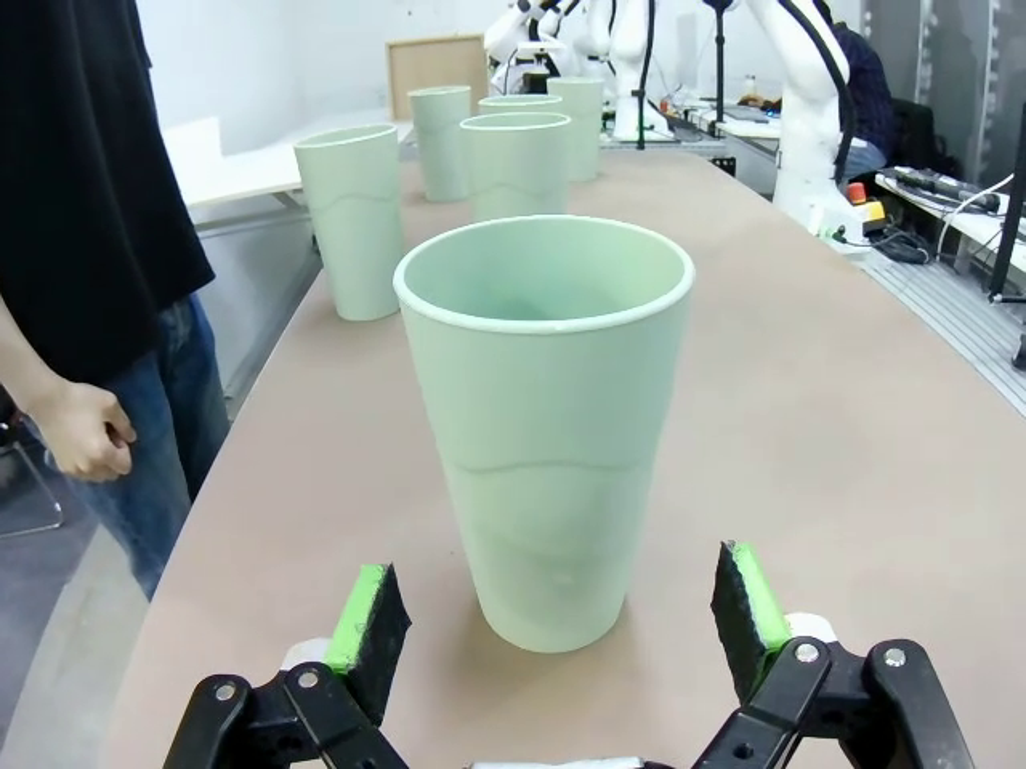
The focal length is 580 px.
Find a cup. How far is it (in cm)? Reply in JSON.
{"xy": [553, 428], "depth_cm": 14.8}
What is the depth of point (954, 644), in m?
0.205
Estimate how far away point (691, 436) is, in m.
0.349
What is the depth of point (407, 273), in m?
0.168
